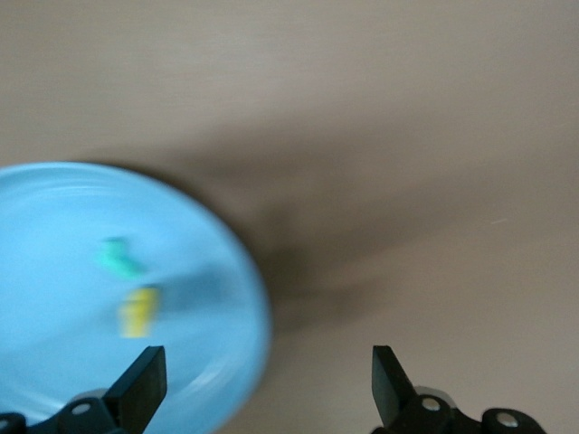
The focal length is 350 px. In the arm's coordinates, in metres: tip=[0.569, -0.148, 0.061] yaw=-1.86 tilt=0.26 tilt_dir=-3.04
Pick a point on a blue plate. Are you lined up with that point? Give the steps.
Blue plate: pixel (93, 234)
Spot straight below the gripper: (265, 281)
Offset right in the picture ≈ -0.099 m
Offset up in the picture ≈ 0.041 m
Picture right, in the arm's axes = (cos(yaw), sin(yaw)) = (cos(-1.86), sin(-1.86)) = (-0.285, -0.958)
Picture up, in the arm's axes = (-sin(yaw), cos(yaw)) = (0.958, -0.285)
Move = offset right * picture right + offset up * picture up = -0.099 * (-0.285, -0.958) + 0.041 * (0.958, -0.285) = (0.067, 0.083) m
Target = tip + move = (0.569, -0.148) + (0.067, 0.083) = (0.636, -0.065) m
Distance to move = sqrt(0.067^2 + 0.083^2) = 0.107 m
Lined up (within 0.02 m)? 0.107 >= 0.02, so no
